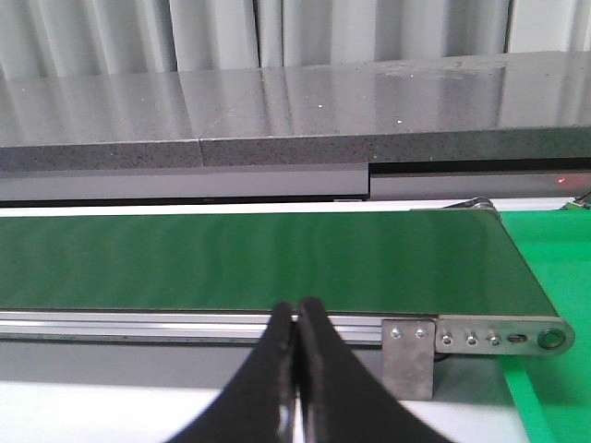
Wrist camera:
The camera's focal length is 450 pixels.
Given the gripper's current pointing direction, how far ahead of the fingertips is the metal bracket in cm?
14.2
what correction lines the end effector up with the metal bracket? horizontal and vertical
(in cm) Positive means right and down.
[7.0, 10.5]
